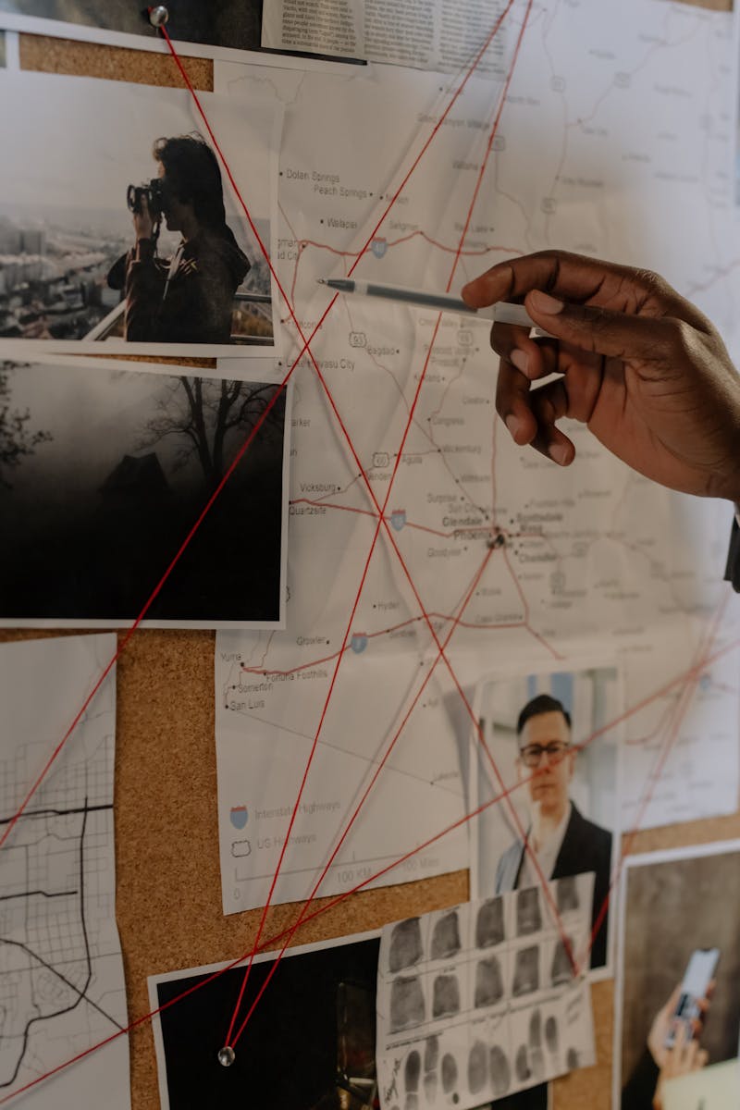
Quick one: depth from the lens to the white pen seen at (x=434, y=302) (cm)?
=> roughly 64.7cm
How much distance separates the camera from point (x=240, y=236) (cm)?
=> roughly 64.4cm
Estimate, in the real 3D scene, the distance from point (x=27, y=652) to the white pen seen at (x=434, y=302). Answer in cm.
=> roughly 26.9cm
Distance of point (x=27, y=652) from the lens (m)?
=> roughly 0.625m
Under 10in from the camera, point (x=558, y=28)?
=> no
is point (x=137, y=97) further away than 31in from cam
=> no
